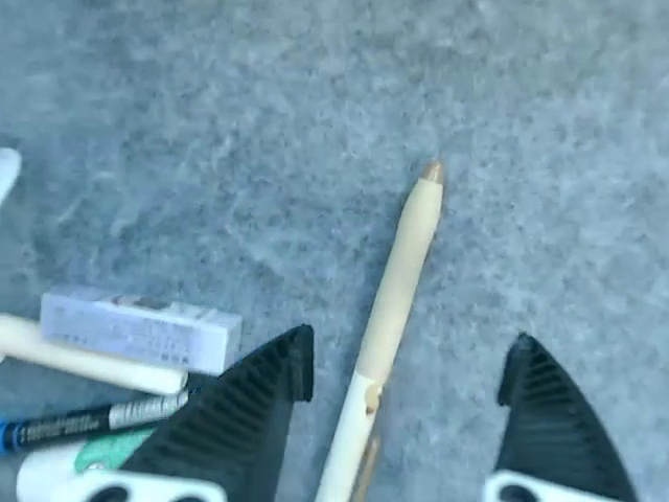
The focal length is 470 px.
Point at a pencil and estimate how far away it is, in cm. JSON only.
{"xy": [396, 298], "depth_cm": 14.9}
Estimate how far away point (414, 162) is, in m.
0.148
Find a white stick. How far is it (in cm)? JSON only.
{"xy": [78, 357], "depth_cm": 15.4}
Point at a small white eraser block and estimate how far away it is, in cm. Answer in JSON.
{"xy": [141, 325], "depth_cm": 15.0}
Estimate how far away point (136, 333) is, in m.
0.151
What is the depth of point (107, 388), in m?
0.168
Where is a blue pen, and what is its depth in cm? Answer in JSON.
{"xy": [85, 424], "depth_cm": 15.9}
